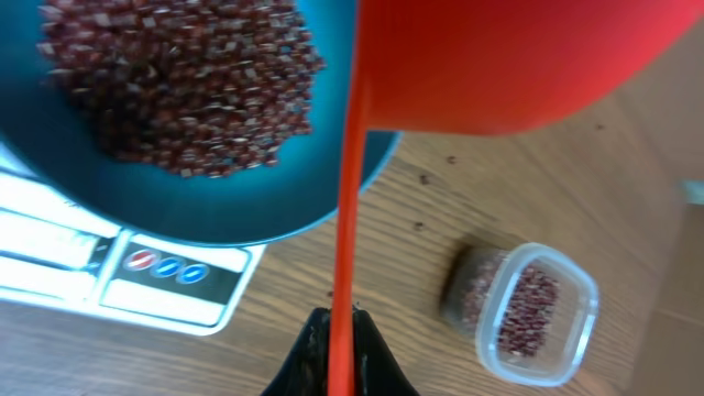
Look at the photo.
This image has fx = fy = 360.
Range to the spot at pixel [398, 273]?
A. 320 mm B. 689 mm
A.
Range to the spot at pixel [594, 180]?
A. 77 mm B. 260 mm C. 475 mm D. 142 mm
C.
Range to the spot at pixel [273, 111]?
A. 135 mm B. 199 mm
B.
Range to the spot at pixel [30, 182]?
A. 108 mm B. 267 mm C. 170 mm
C.
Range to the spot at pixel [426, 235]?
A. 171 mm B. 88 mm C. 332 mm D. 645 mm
C.
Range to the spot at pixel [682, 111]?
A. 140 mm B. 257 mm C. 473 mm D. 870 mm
C.
